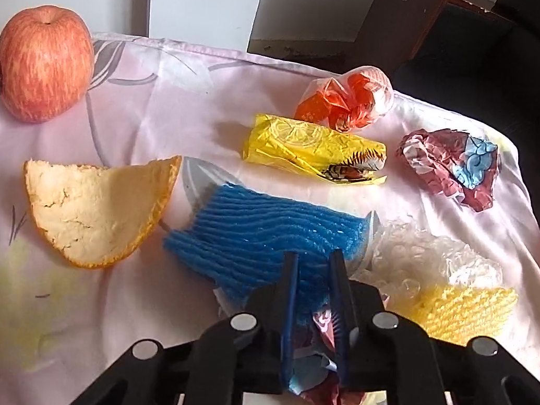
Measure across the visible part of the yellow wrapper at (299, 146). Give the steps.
Actual size ≈ 8.8 cm
Endpoints: (250, 134), (382, 167)
Size in the image = √((382 − 250)² + (167 − 134)²) = 136 px
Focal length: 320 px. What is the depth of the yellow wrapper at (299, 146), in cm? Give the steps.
Depth = focal length × actual size ÷ size in the image = 320 × 8.8 ÷ 136 = 20.7 cm
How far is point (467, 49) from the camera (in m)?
0.788
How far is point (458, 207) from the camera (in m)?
0.239
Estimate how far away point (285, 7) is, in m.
1.021
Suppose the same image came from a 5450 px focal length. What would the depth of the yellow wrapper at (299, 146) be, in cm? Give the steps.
Depth = focal length × actual size ÷ size in the image = 5450 × 8.8 ÷ 136 = 352.6 cm
